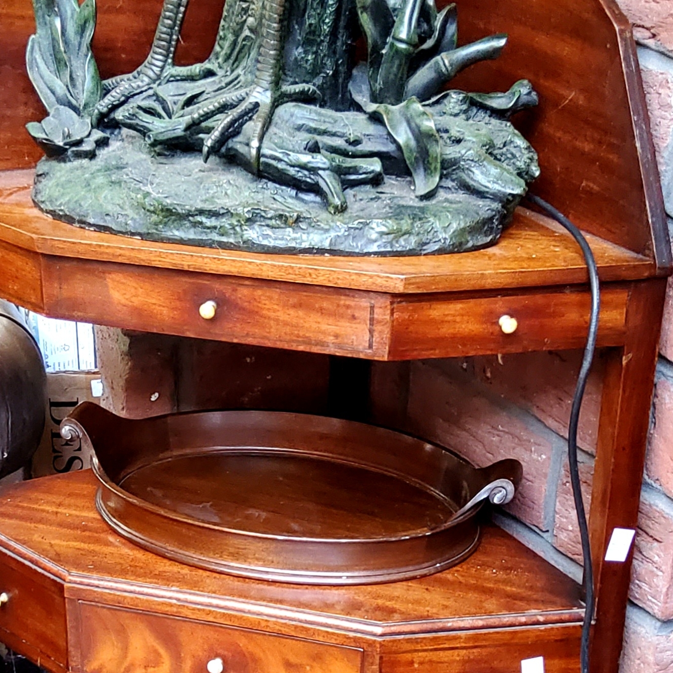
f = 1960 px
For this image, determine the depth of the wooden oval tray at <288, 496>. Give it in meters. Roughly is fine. 1.67
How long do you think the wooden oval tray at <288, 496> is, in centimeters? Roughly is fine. 38
